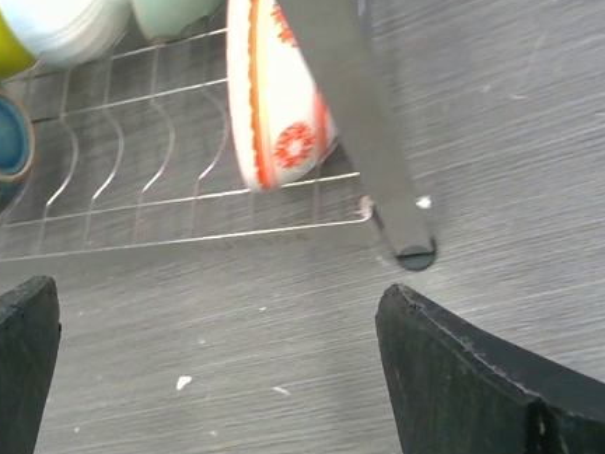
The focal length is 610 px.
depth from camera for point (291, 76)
Somewhere near 26.9 cm.
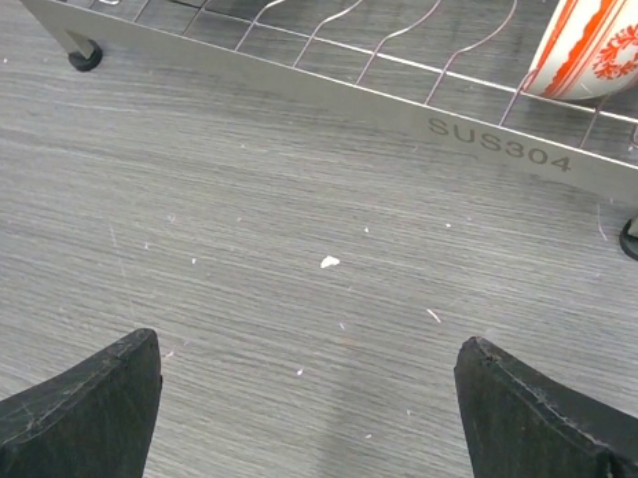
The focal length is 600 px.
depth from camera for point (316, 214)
Somewhere near 34.4 cm.
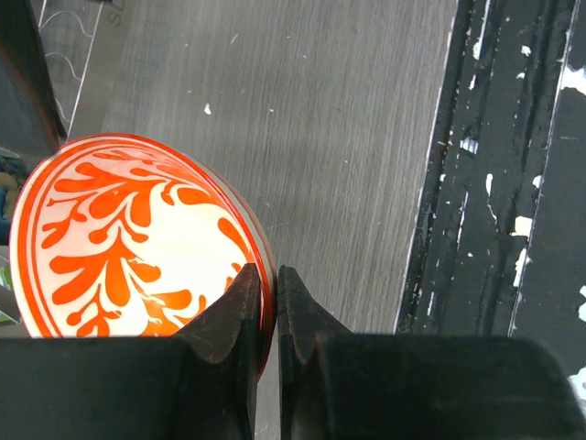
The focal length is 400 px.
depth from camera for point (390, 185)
Somewhere near 29.1 cm.
